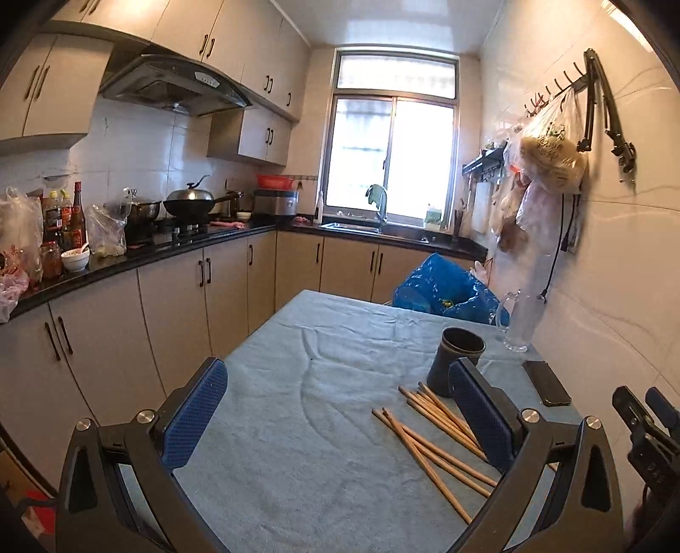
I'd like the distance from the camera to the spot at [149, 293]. Its depth is about 81.4 cm.
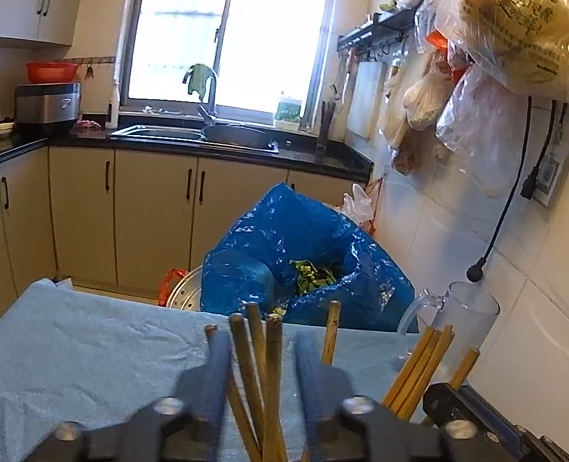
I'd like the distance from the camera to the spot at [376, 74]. Its depth is about 134.6 cm.
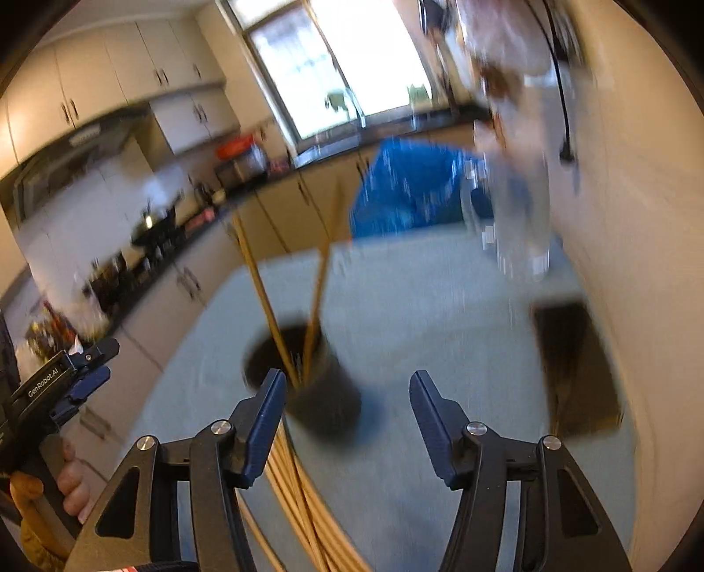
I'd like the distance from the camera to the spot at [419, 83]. Its depth is about 128.8 cm.
